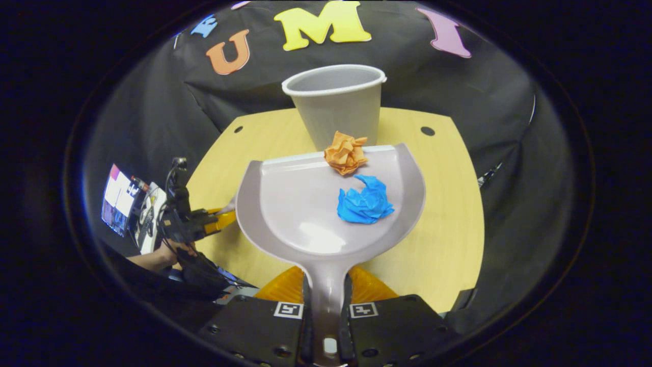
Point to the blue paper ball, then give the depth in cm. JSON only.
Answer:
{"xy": [364, 200], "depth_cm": 15.7}

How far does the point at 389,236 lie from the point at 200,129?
114.1 cm

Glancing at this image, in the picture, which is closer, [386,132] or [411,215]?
[411,215]

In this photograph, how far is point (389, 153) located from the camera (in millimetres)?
182

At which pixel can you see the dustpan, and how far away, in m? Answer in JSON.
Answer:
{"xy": [305, 214], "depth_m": 0.174}

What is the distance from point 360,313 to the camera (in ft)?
0.207

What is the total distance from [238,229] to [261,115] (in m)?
0.635

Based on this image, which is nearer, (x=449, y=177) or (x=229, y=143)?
(x=449, y=177)

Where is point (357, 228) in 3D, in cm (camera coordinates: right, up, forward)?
(3.4, -3.2, 16.0)

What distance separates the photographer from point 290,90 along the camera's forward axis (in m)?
0.266

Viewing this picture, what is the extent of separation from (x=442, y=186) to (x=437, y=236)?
0.465ft

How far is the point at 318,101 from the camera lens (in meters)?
0.259

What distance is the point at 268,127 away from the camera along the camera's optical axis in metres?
0.618

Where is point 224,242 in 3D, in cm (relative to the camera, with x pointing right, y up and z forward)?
(-27.7, -13.8, 40.4)

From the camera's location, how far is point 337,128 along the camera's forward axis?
0.321 meters

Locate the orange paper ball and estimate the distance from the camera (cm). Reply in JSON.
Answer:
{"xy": [346, 152], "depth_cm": 17.2}

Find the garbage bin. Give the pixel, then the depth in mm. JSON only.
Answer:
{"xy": [335, 102], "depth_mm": 255}

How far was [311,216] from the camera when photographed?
0.172 meters

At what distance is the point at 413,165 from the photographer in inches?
6.05

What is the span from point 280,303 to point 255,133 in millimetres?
718

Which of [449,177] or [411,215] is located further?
[449,177]
